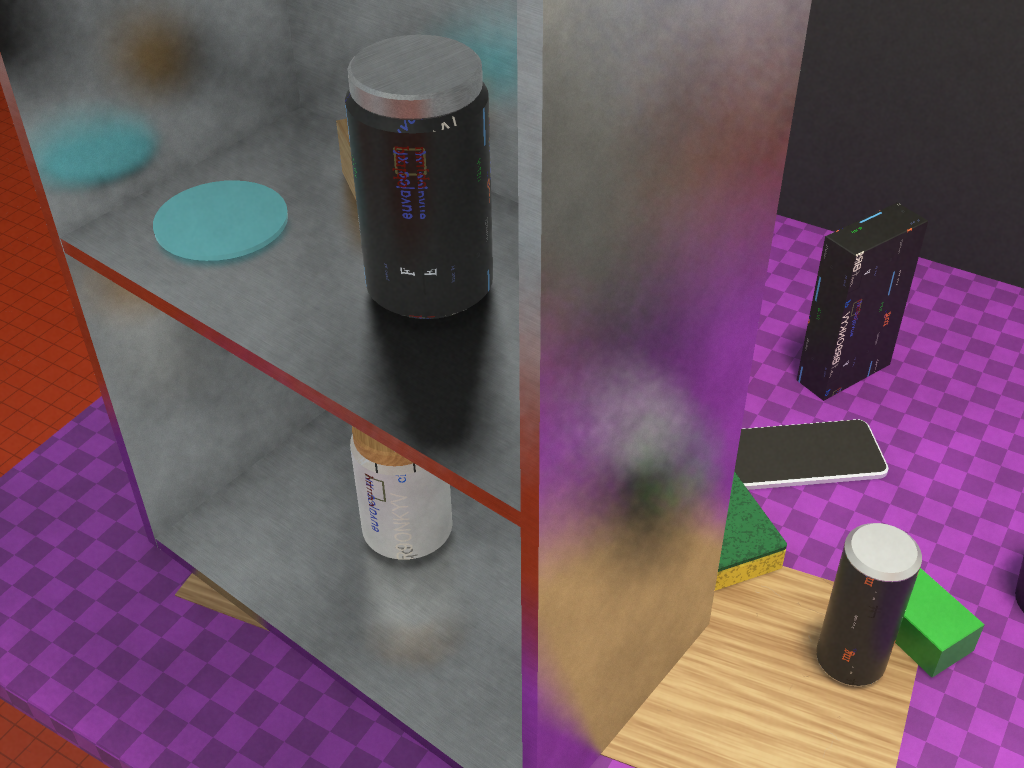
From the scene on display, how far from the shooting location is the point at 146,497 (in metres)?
0.99

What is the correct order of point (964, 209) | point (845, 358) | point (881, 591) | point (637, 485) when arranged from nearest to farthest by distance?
1. point (637, 485)
2. point (881, 591)
3. point (845, 358)
4. point (964, 209)

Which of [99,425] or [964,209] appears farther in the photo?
[964,209]

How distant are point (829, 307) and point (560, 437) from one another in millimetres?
572

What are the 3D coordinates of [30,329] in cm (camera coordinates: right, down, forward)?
(-109.4, -12.4, 274.1)

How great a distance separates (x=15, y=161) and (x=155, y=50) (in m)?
2.73

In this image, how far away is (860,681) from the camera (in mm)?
908

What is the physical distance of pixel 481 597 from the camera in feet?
3.18

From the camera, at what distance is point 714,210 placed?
2.059ft

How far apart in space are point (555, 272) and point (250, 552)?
0.57 meters

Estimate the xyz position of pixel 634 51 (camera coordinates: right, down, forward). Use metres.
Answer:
(0.050, -0.137, 0.496)

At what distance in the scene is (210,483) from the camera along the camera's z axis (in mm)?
1045

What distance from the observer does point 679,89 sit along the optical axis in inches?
21.29

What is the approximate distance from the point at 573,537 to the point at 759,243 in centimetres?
20.2

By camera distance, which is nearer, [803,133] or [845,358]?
[845,358]

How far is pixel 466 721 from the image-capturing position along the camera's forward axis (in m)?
0.89

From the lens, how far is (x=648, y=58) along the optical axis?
507mm
